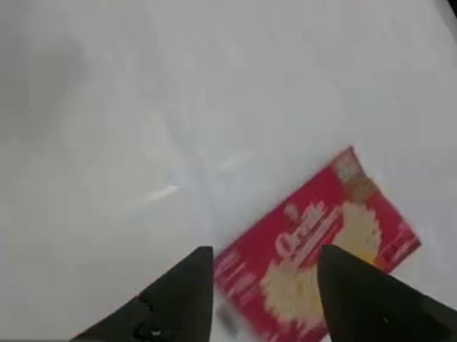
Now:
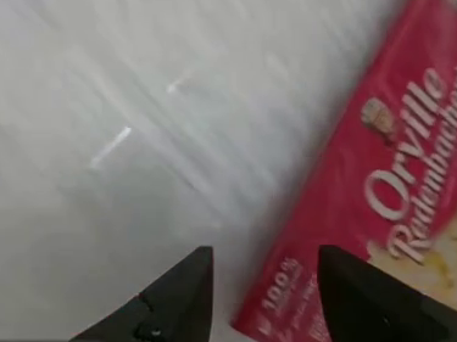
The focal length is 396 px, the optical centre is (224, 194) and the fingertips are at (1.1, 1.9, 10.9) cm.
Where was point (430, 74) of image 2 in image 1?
[321, 203]
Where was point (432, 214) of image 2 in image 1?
[303, 261]
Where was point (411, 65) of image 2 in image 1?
[313, 196]
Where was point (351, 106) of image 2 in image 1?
[281, 205]
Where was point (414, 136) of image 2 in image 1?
[305, 226]
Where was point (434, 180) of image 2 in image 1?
[308, 247]
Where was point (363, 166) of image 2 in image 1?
[278, 230]
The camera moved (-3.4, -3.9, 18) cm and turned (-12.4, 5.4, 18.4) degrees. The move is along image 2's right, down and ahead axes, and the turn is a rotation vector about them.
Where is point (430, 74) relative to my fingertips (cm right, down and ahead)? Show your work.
In image 1: (321, 203)
Lens distortion: small
Corrected for the turn = (321, 203) rotated by (12.4, -5.4, -18.4) degrees = (269, 93)
Parallax in x = 269 − 430 = -161 px
Pixels from centre = 269 − 224 = 45 px
Depth = (focal length × move right − pixels from centre × move ahead) ÷ parallax = (396 × (-3.4) − 45 × 18) ÷ (-161) = (-1346.4 − 810) ÷ (-161) = -2156.4 ÷ (-161) = 13.4 cm
Right of the camera = (x − centre x) × depth ÷ focal length = (430 − 224) × 13.4 ÷ 396 = 7.0 cm
Down from the camera = (y − centre y) × depth ÷ focal length = (74 − 194) × 13.4 ÷ 396 = -4.1 cm
From the fingertips = (right, down, depth) − fingertips = (7.0, -4.1, 13.4) − (1.1, 1.9, 10.9) = (5.9, -6.0, 2.5) cm
Between the fingers? no
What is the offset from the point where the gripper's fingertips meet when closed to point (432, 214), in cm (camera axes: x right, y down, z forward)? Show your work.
In image 1: (303, 261)
Lens distortion: small
Corrected for the turn = (303, 261) rotated by (12.4, -5.4, -18.4) degrees = (268, 154)
Parallax in x = 268 − 432 = -164 px
Pixels from centre = 268 − 224 = 44 px
Depth = (focal length × move right − pixels from centre × move ahead) ÷ parallax = (396 × (-3.4) − 44 × 18) ÷ (-164) = (-1346.4 − 792) ÷ (-164) = -2138.4 ÷ (-164) = 13.0 cm
Right of the camera = (x − centre x) × depth ÷ focal length = (432 − 224) × 13.0 ÷ 396 = 6.8 cm
Down from the camera = (y − centre y) × depth ÷ focal length = (214 − 194) × 13.0 ÷ 396 = 0.7 cm
From the fingertips = (right, down, depth) − fingertips = (6.8, 0.7, 13.0) − (1.1, 1.9, 10.9) = (5.7, -1.2, 2.1) cm
Between the fingers? no
